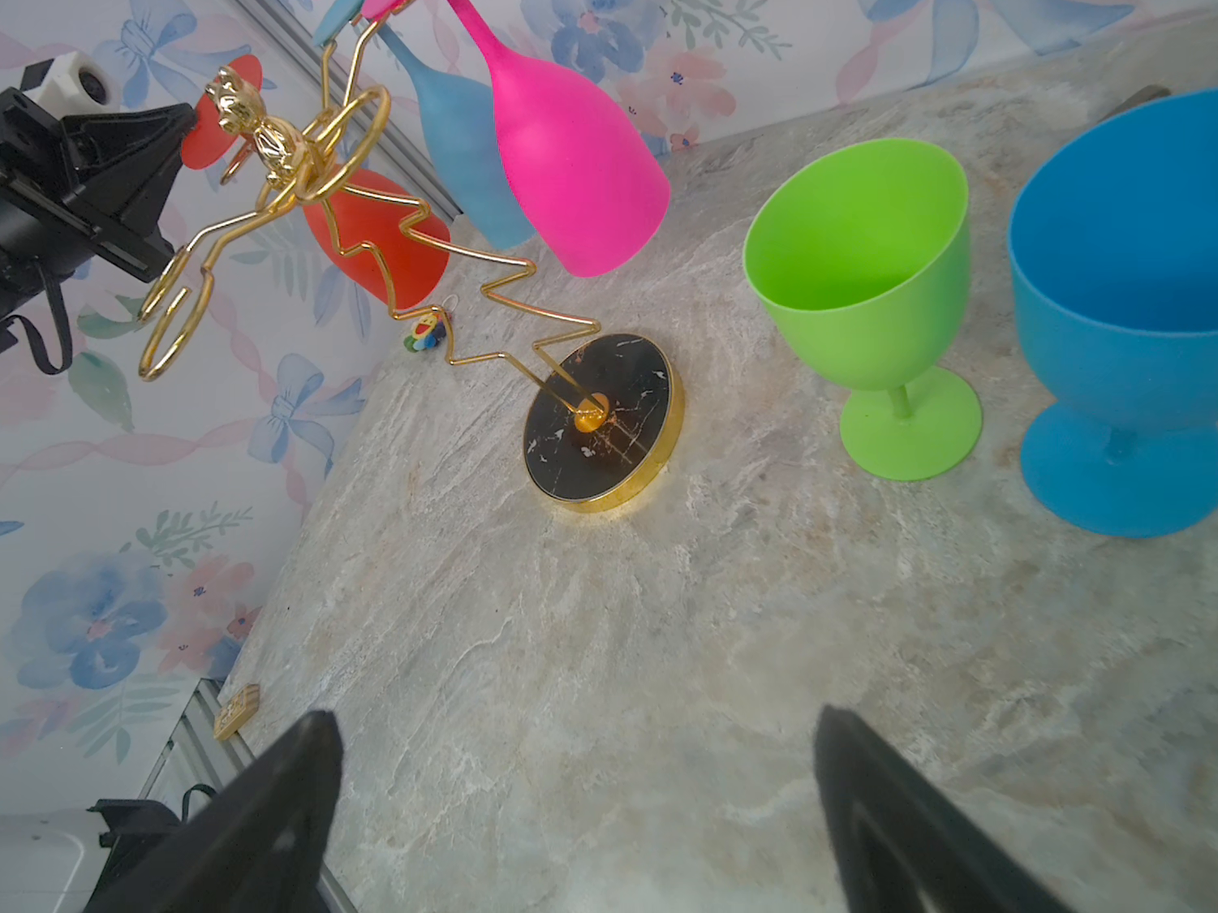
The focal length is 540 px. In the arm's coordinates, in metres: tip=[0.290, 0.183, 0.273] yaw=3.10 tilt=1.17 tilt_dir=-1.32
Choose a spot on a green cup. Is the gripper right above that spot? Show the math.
Green cup: pixel (858, 234)
Spot straight below the gripper: (862, 802)
Error right in the image ≈ 0.083 m
Error up in the image ≈ 0.208 m
Image right, in the arm's axes = (cos(yaw), sin(yaw)) = (cos(3.10), sin(3.10)) = (-0.999, 0.042)
Image up, in the arm's axes = (-sin(yaw), cos(yaw)) = (-0.042, -0.999)
Move = error right × image right + error up × image up = 0.083 × (-0.999, 0.042) + 0.208 × (-0.042, -0.999) = (-0.092, -0.204) m
New position = tip + move = (0.290, 0.183) + (-0.092, -0.204) = (0.198, -0.021) m
Length of the move = √((-0.092)² + (-0.204)²) = 0.224 m
Lined up (within 0.02 m)? 0.224 ≥ 0.02, so no
